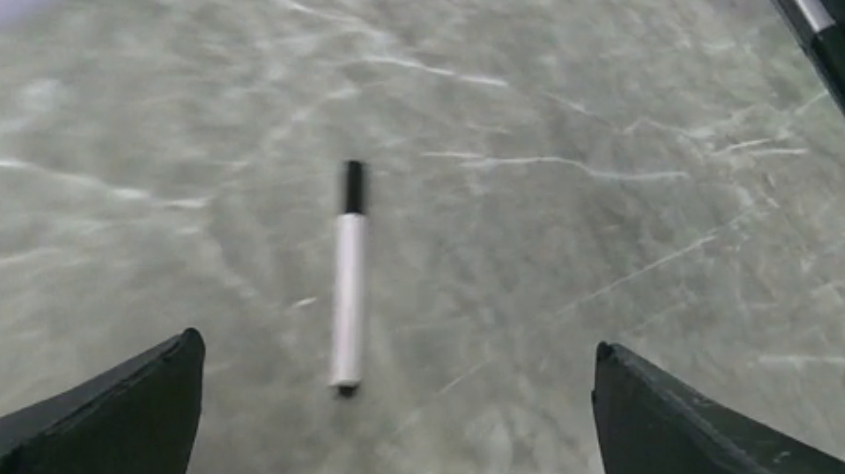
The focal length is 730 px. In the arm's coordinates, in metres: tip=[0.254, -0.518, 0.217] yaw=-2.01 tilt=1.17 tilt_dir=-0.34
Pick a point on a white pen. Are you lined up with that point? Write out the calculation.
White pen: pixel (351, 221)
Going straight down, the gripper lands at: (513, 427)
Error right in the picture ≈ -0.084 m
Error up in the picture ≈ 0.106 m
Picture right, in the arm's axes = (cos(yaw), sin(yaw)) = (cos(-2.01), sin(-2.01)) = (-0.425, -0.905)
Picture up, in the arm's axes = (-sin(yaw), cos(yaw)) = (0.905, -0.425)
Move = error right × picture right + error up × picture up = -0.084 × (-0.425, -0.905) + 0.106 × (0.905, -0.425) = (0.132, 0.031) m
Target = tip + move = (0.254, -0.518) + (0.132, 0.031) = (0.386, -0.487) m
Distance to move = √(0.132² + 0.031²) = 0.136 m
Lined up (within 0.02 m)? 0.136 ≥ 0.02, so no
